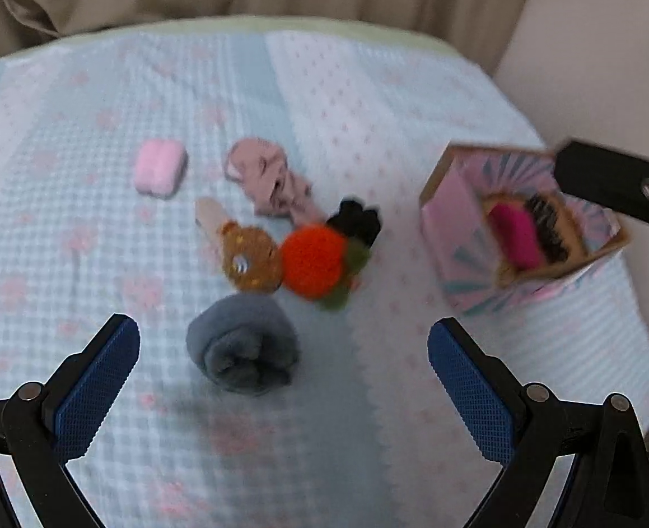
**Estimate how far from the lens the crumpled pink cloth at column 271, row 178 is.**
365 mm

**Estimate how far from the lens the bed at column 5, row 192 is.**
287 mm

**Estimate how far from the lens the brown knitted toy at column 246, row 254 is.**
295 mm

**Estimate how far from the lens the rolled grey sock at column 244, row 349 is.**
221 mm

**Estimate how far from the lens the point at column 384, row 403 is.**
293 mm

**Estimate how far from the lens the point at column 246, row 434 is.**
250 mm

